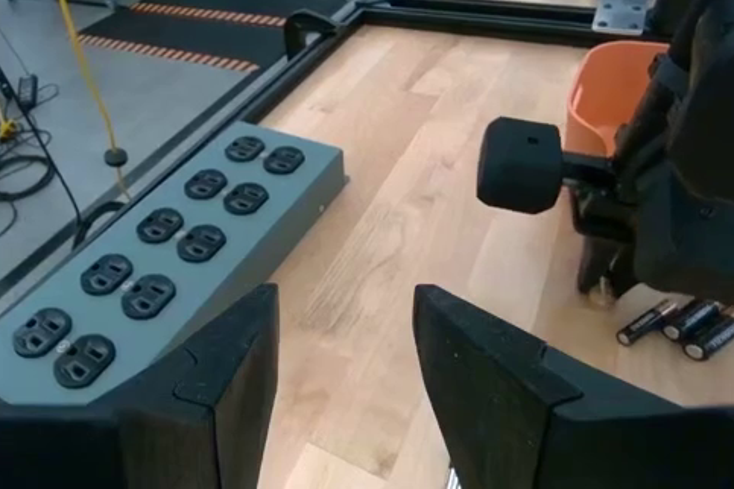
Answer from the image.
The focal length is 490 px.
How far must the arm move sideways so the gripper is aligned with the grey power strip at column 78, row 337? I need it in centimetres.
14.6 centimetres left.
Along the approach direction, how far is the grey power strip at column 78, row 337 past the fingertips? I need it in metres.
0.149 metres.
